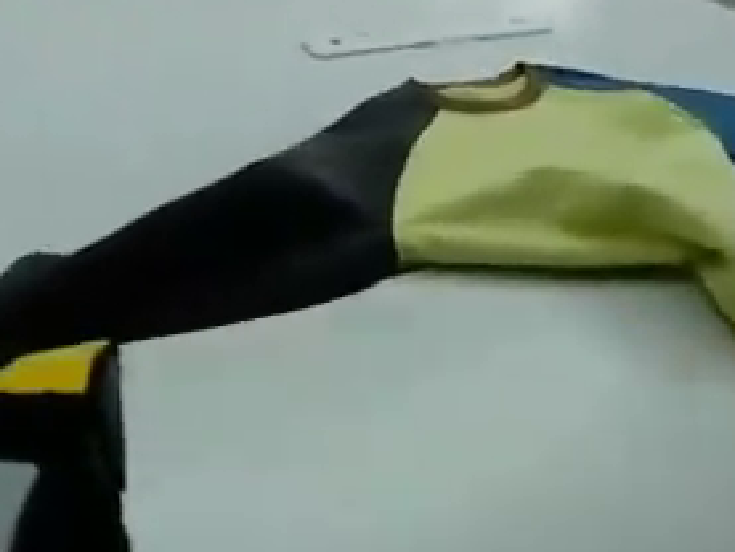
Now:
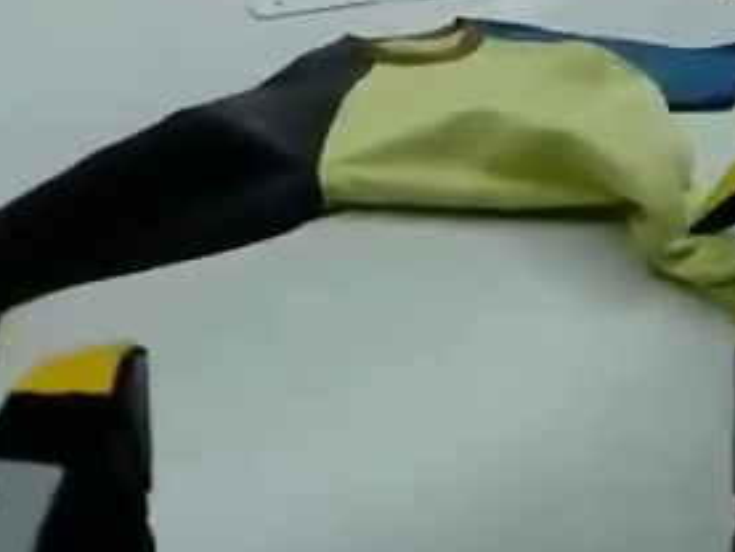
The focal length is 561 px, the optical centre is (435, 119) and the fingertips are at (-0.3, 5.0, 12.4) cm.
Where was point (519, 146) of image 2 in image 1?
[594, 203]
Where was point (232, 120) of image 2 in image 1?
[300, 171]
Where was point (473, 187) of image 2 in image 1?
[550, 246]
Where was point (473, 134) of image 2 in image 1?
[549, 190]
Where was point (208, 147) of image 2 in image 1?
[280, 201]
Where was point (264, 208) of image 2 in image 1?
[337, 265]
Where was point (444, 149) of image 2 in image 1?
[519, 207]
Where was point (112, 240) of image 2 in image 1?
[183, 295]
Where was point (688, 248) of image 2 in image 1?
out of view
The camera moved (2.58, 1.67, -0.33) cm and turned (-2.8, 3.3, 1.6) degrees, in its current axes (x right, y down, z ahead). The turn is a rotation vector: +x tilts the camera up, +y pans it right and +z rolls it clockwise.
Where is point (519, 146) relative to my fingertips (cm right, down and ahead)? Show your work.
Same point in image 1: (594, 203)
Lens distortion: too large to triangulate
Depth by eye ~ 31.2 cm
Right of the camera = (x - centre x) * depth / focal length = (519 - 435) * 31.2 / 561 = 4.7 cm
Down from the camera = (y - centre y) * depth / focal length = (146 - 119) * 31.2 / 561 = 1.5 cm
Offset = (right, down, depth) - fingertips = (4.7, 1.5, 31.2) - (-0.3, 5.0, 12.4) = (5.0, -3.5, 18.8) cm
Would the fingertips close on that exact spot? no
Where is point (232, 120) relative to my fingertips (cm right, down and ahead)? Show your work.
Same point in image 1: (300, 171)
Lens distortion: too large to triangulate
Depth by eye ~ 30.3 cm
Right of the camera ~ -11.5 cm
Down from the camera ~ 0.1 cm
Offset = (right, down, depth) - fingertips = (-11.5, 0.1, 30.3) - (-0.3, 5.0, 12.4) = (-11.2, -4.9, 17.9) cm
Would the fingertips close on that exact spot? no
